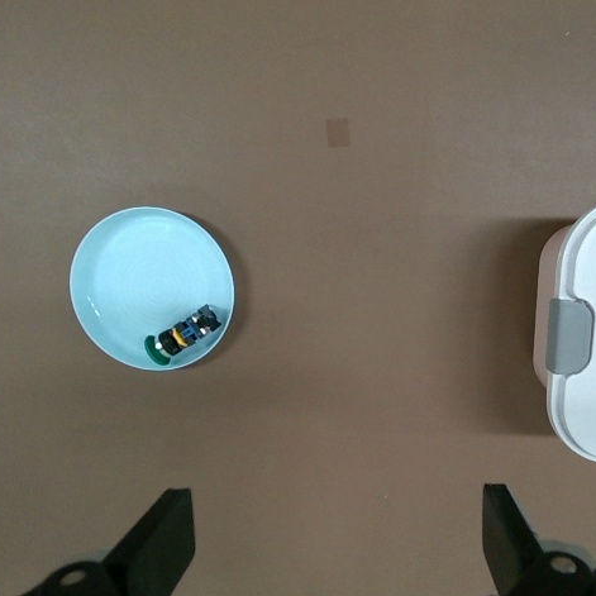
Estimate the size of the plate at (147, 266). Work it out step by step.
True size ~ 18.7 cm
Opposite edges: (92, 229), (212, 348)
Apparent size = sqrt((212 - 92)**2 + (348 - 229)**2) = 169 px
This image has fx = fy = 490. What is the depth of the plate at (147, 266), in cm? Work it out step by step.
Distance from the camera = focal length * true size / apparent size = 490 * 18.7 / 169 = 54.2 cm
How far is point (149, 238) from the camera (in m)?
0.55
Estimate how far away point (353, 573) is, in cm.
62.7
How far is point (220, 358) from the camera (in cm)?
58.1
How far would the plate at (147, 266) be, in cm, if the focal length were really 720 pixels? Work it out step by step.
Distance from the camera = focal length * true size / apparent size = 720 * 18.7 / 169 = 79.7 cm
